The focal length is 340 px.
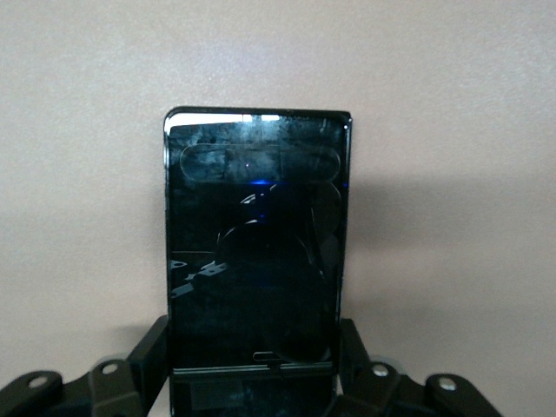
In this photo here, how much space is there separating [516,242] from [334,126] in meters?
0.098

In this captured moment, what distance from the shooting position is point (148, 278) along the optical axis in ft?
0.475

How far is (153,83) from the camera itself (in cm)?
13.2

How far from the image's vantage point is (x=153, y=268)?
14.4 centimetres

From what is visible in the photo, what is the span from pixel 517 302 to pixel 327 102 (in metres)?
0.126

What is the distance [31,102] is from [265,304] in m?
0.123

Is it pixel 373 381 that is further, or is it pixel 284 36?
pixel 284 36

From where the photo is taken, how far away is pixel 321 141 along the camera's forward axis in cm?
13.1

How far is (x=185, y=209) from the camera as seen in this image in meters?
0.131

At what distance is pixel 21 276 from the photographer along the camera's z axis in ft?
0.469

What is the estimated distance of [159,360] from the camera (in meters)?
0.134

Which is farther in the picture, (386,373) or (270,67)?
(270,67)

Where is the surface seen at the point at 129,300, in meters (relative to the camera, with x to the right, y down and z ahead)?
(-0.066, 0.039, 0.146)

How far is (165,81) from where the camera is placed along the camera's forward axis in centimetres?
13.2

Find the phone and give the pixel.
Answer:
[256,235]

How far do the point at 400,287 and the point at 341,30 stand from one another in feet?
0.362

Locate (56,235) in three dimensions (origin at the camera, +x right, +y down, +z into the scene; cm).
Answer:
(-9.4, 1.1, 14.1)
